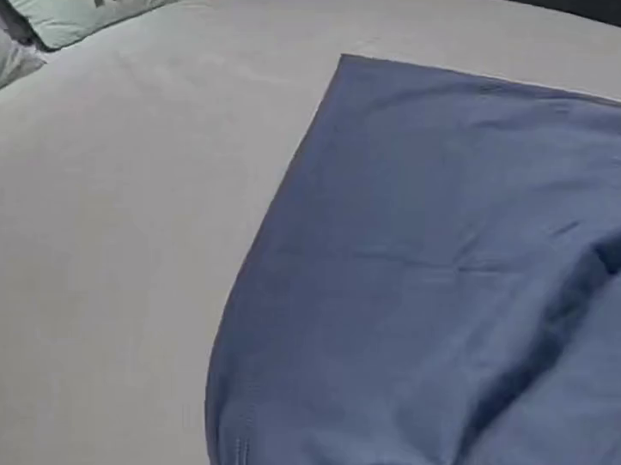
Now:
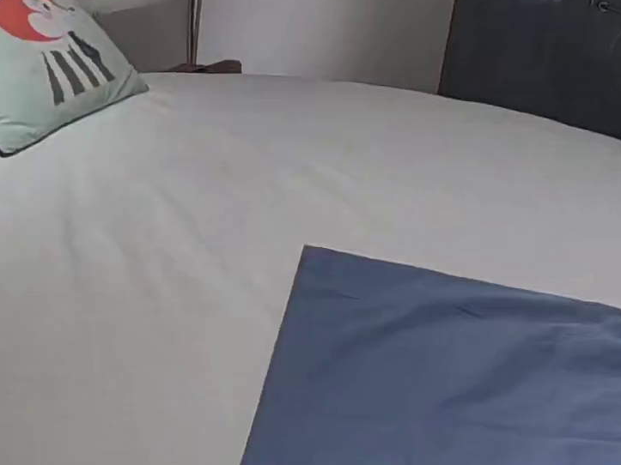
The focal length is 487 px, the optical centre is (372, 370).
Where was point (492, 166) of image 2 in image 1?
[510, 31]
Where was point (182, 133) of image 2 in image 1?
[220, 18]
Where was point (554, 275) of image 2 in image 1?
[569, 85]
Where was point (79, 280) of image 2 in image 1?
[142, 89]
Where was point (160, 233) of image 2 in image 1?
[212, 62]
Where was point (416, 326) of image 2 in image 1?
[445, 94]
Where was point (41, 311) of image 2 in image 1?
[109, 107]
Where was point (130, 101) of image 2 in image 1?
[164, 8]
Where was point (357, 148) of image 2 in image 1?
[384, 18]
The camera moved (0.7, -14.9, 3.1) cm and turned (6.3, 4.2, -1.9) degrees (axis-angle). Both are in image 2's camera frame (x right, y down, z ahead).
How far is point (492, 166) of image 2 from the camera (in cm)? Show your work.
Same point in image 1: (510, 31)
Lens distortion: too large to triangulate
Depth ≈ 65.0 cm
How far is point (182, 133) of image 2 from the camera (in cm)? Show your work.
Same point in image 1: (220, 18)
Lens distortion: too large to triangulate
Depth ≈ 62.5 cm
